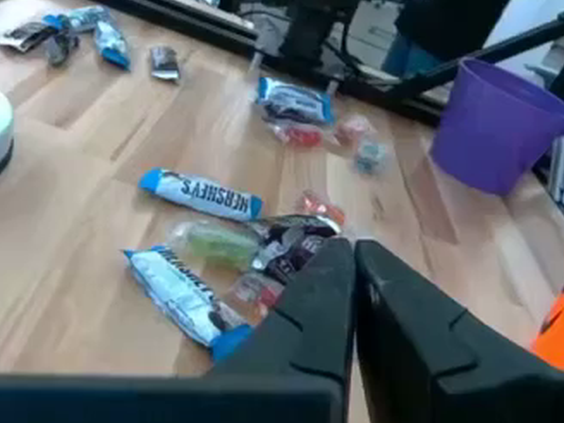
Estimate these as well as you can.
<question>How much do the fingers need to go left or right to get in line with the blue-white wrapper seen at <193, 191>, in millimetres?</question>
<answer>Left by 95mm.</answer>
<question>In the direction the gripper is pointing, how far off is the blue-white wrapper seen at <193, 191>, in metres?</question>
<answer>0.287m.</answer>
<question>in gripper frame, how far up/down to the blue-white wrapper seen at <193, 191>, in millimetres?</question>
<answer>Down by 99mm.</answer>
